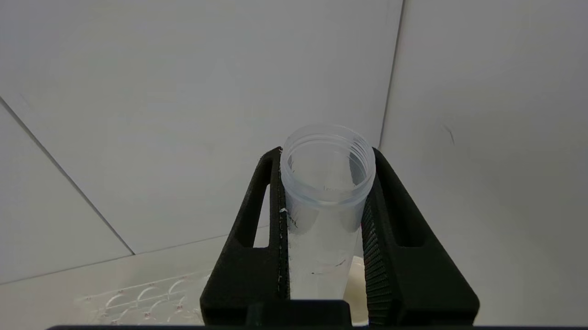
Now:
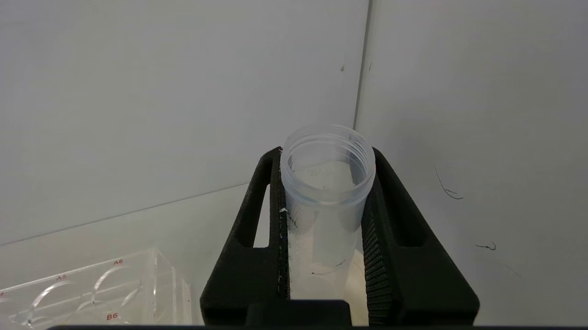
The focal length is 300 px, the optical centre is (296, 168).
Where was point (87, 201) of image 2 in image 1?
[204, 227]
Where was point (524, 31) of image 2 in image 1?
[449, 170]
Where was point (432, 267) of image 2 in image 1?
on the gripper
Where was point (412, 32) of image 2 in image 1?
[407, 148]
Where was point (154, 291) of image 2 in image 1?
hidden
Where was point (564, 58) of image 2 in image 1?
[462, 187]
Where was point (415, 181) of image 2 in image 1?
hidden
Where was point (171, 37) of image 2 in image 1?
[275, 142]
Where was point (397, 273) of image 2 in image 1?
on the gripper
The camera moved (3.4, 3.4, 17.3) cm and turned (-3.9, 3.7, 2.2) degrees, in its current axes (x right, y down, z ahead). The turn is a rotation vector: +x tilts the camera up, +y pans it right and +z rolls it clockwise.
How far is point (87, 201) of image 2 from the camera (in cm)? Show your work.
Match in image 1: (204, 227)
Lens distortion: small
With the camera's turn undone = (204, 227) rotated by (3.9, -3.7, -2.2) degrees = (186, 211)
Parallax in x = 186 − 87 = 99 px
Pixels from centre = 186 − 296 = -110 px
Depth = (focal length × move right − pixels from centre × move ahead) / parallax = (300 × 3.4 − (-110) × 17.3) / 99 = (1020 − (-1903)) / 99 = 2923 / 99 = 29.5 cm
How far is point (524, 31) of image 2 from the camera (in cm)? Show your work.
Match in image 1: (449, 170)
Lens distortion: small
With the camera's turn undone = (449, 170) rotated by (3.9, -3.7, -2.2) degrees = (425, 144)
Parallax in y = 144 − 31 = 113 px
Pixels from centre = 144 − 168 = -24 px
Depth = (focal length × move down − pixels from centre × move ahead) / parallax = (300 × 3.4 − (-24) × 17.3) / 113 = (1020 − (-415.2)) / 113 = 1435.2 / 113 = 12.7 cm
